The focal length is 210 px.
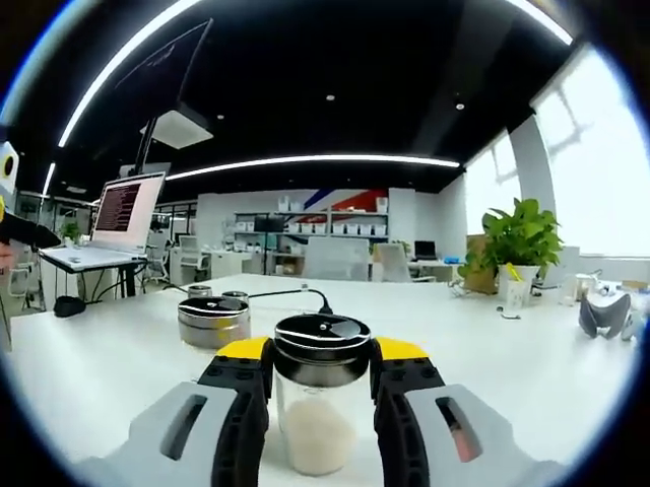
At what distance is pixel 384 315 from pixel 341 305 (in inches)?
5.37

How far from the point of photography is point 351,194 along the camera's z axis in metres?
5.24

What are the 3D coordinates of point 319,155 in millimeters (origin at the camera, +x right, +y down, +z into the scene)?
(-65, -1558, 3606)

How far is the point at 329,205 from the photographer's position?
528.1 cm

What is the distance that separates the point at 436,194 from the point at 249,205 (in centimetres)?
485.1

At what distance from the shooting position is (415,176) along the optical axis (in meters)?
4.80

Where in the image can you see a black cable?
(271, 294)

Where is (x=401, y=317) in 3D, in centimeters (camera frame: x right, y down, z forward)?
(19.9, 18.8, 49.4)

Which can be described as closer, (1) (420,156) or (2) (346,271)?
(2) (346,271)

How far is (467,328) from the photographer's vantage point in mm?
370

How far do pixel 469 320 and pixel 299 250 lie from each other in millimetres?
5023

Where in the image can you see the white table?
(528, 385)

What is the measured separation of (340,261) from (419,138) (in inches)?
110.77

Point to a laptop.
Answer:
(120,218)

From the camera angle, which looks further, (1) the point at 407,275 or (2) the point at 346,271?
(1) the point at 407,275

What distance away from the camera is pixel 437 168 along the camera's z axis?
4.23 metres

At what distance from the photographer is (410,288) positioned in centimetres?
90.4

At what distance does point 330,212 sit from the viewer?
521.7 centimetres

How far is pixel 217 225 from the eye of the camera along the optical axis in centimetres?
508.1

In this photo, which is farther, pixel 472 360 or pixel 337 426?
pixel 472 360

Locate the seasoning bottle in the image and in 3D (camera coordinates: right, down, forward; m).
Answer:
[321,407], at (-0.001, 0.093, 0.095)

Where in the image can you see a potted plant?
[518, 249]
